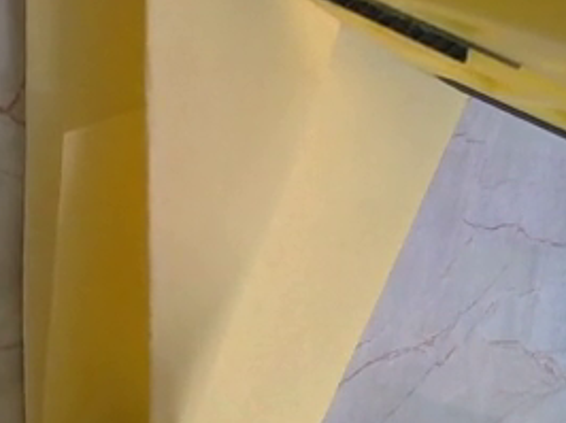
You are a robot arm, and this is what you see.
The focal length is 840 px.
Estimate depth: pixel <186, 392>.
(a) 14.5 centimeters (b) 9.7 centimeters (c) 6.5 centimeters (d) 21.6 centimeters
b
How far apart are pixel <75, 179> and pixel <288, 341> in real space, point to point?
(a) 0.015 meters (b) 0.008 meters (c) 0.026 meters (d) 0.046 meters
d
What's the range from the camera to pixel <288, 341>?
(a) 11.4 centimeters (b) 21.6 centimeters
a
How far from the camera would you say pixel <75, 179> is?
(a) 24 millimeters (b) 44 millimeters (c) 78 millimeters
c
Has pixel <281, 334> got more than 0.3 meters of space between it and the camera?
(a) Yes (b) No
b
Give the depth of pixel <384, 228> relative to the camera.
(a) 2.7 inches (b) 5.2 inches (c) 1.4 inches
b
